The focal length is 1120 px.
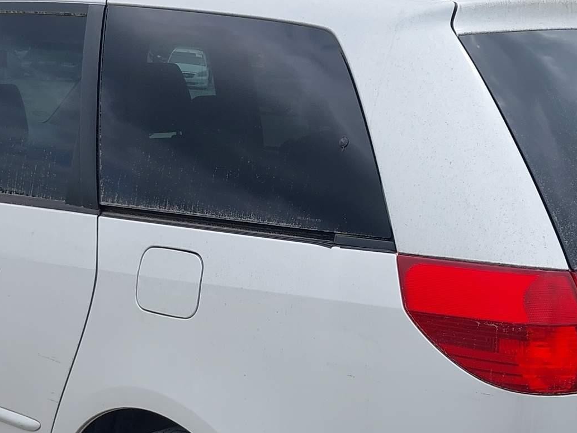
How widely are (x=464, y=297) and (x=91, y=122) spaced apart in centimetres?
130

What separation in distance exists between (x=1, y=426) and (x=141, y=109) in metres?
1.04

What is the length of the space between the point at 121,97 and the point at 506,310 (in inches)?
51.7

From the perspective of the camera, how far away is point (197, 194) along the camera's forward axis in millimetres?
2836

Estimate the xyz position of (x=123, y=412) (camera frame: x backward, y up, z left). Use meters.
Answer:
(-3.01, -0.54, 0.45)

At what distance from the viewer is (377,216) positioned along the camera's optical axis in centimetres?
248

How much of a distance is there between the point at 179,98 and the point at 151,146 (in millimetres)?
146

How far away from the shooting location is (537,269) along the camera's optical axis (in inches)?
90.6

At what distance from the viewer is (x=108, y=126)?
308cm

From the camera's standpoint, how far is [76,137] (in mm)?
3147

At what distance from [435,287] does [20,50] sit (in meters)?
1.72

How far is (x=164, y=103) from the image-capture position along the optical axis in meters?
3.01

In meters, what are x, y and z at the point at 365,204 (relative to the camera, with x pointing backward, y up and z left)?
(-2.51, 0.03, -0.17)

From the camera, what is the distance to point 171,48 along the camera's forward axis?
120 inches

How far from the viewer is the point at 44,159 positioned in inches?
127

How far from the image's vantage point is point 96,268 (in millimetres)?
2925

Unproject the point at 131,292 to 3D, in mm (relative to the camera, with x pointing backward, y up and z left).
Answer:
(-2838, -194, 403)
